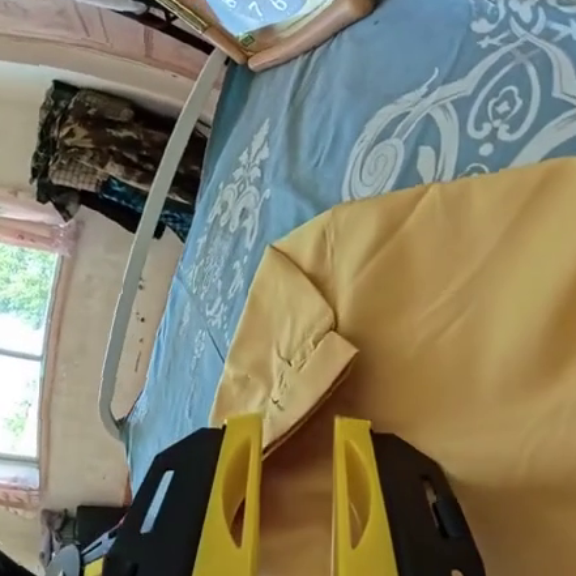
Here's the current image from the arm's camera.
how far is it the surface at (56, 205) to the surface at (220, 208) I get 1944 mm.
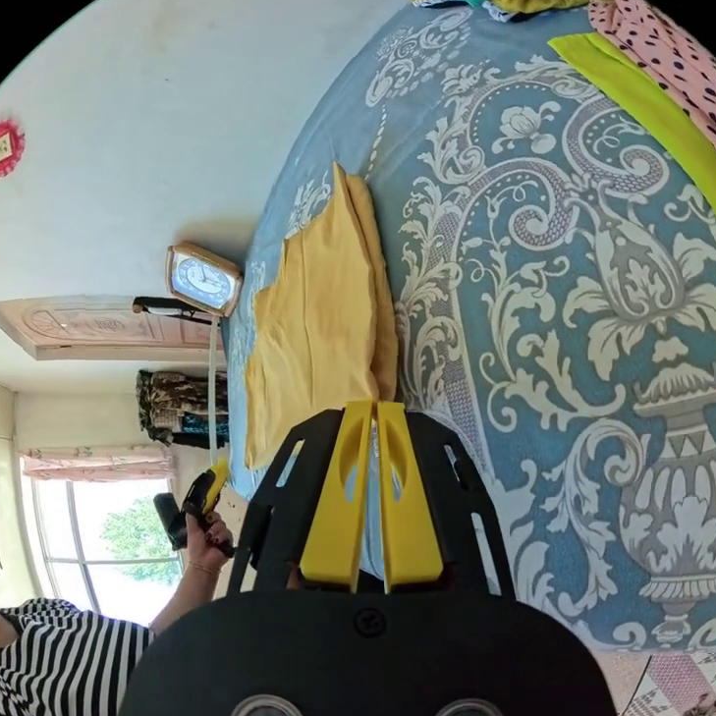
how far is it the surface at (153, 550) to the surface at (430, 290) I get 4464 mm.
